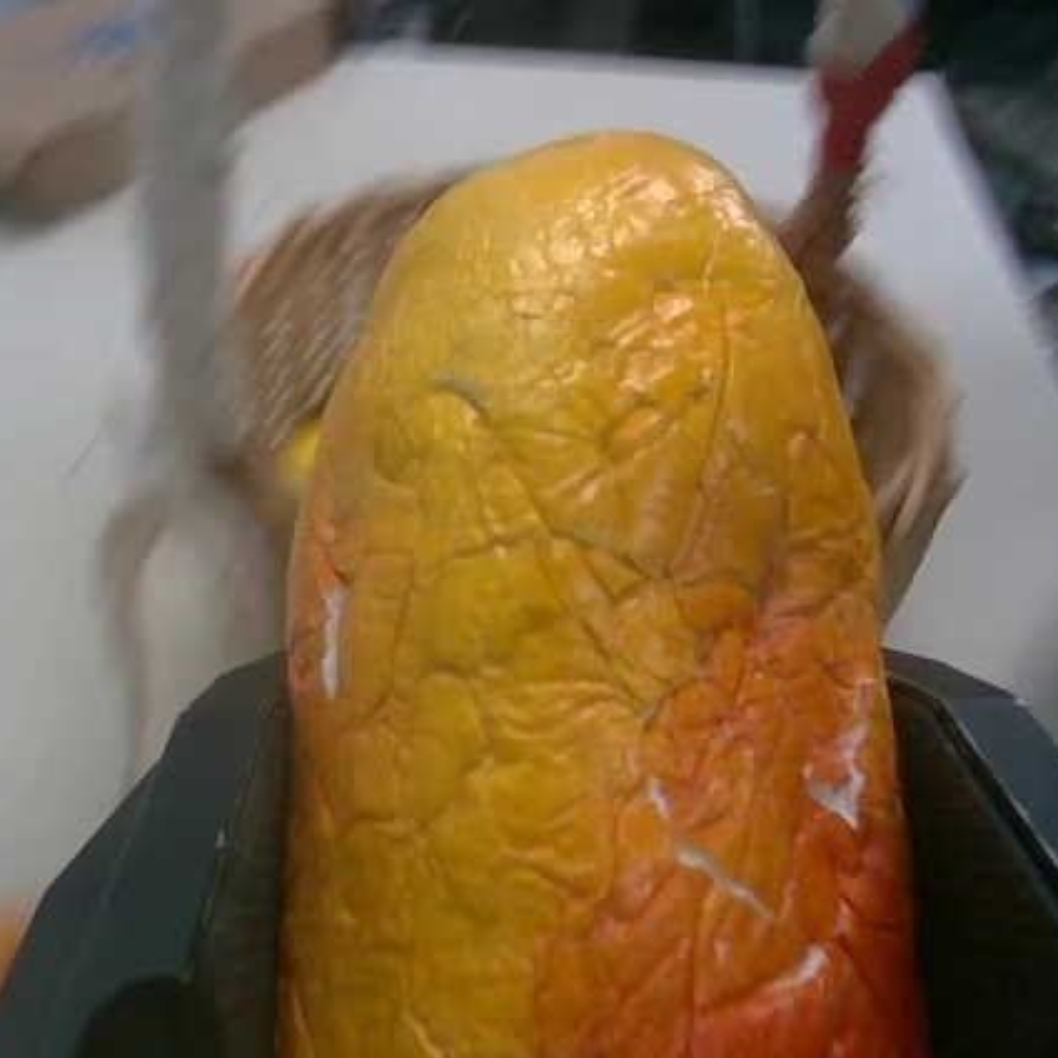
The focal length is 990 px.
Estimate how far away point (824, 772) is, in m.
0.068
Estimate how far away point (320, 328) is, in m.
0.292
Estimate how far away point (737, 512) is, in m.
0.072
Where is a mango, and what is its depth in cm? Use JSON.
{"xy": [592, 697], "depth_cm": 6.6}
